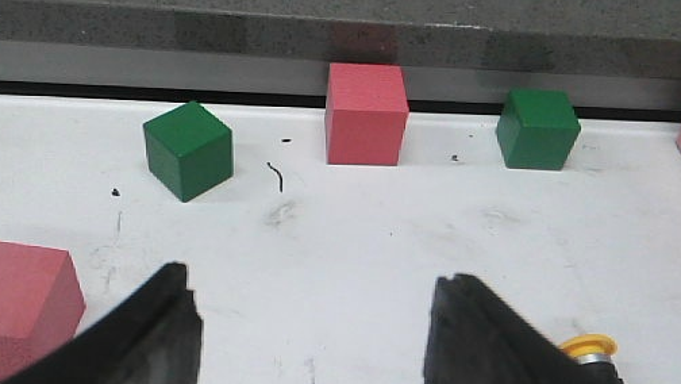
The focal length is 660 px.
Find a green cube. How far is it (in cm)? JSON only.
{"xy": [188, 142], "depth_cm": 48.2}
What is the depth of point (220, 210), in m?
0.502
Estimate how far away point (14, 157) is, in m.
0.523
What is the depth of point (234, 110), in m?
0.587
